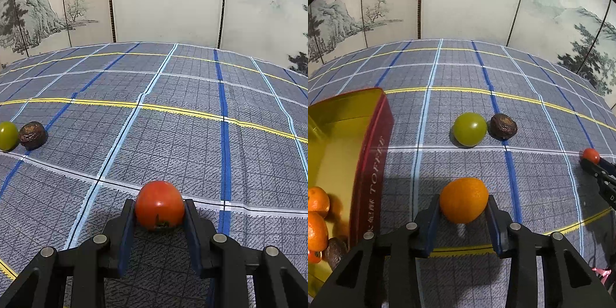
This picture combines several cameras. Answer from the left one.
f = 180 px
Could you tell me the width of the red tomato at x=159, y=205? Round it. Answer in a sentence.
For the red tomato at x=159, y=205, the width is 1 in.
